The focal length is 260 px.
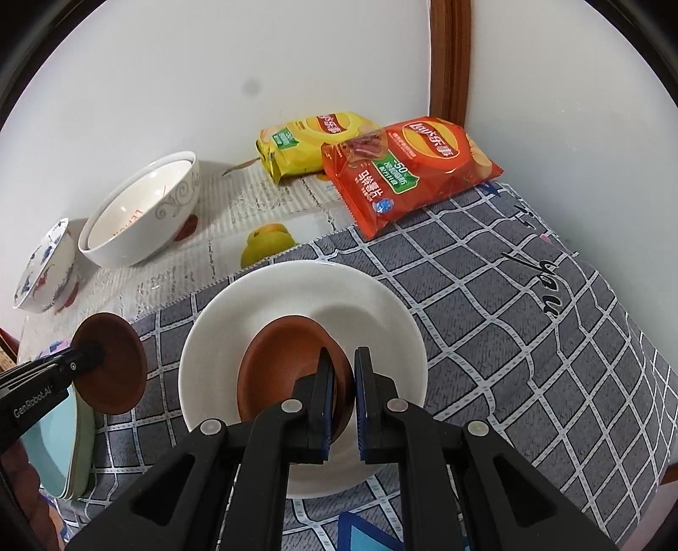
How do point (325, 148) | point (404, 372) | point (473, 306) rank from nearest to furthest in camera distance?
point (404, 372) → point (473, 306) → point (325, 148)

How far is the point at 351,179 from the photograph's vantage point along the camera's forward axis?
225 millimetres

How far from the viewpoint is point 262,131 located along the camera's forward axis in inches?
12.18

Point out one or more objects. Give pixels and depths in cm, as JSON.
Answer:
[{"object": "white bowl", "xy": [373, 305], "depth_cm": 13.9}]

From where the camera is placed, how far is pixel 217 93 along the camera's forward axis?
27.1 cm

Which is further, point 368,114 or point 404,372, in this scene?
point 368,114

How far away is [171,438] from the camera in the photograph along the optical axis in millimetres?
138

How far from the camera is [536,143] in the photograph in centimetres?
28.4

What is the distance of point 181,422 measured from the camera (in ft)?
0.48

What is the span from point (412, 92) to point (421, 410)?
0.53 metres

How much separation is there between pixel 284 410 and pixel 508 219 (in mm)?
291

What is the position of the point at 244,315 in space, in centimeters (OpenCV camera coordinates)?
(-5.9, 1.6, 14.5)

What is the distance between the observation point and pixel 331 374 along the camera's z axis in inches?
3.72

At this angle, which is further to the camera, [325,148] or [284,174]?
[284,174]

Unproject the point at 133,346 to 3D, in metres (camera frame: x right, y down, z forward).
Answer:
(-0.144, 0.039, 0.131)

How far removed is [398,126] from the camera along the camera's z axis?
24.4 centimetres

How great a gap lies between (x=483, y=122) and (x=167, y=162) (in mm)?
542

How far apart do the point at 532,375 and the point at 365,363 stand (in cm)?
13.5
